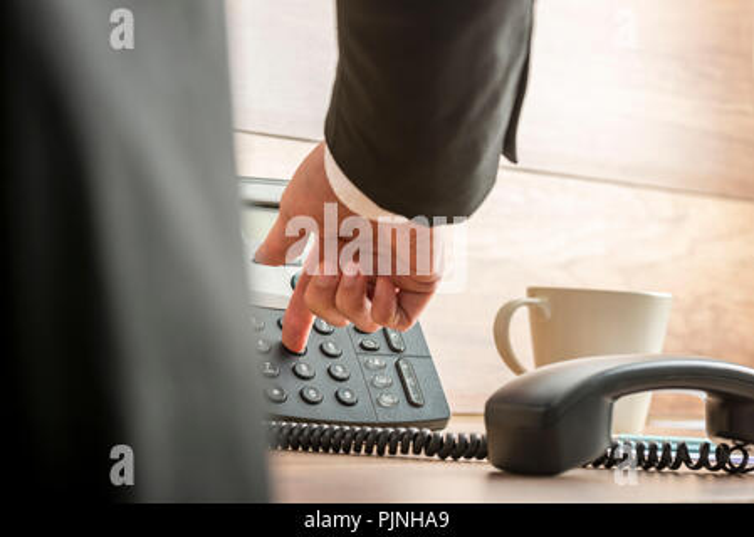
Input: What's the z-distance of the telephone handset @ <588, 396> from the camera?
Output: The telephone handset @ <588, 396> sits 0.820 m from the camera.
Input: Give me the range from the camera to the white coffee mug.
Output: The z-distance from the camera to the white coffee mug is 1.141 m.
Input: what's the real distance the white coffee mug @ <590, 334> to the telephone body @ <335, 353>
Output: Measured in 3D, the distance from the white coffee mug @ <590, 334> to the telephone body @ <335, 353> is 0.232 m.
Input: Not the pixel distance, the real one: how far is the spot at <150, 125> from the telephone handset @ <588, 396>?
Output: From the spot at <150, 125> to the telephone handset @ <588, 396> it is 0.371 m.
Input: The spot at <158, 153> or the telephone body @ <335, 353>, farther from camera?
Output: Of the spot at <158, 153> and the telephone body @ <335, 353>, the one sitting further away is the telephone body @ <335, 353>.
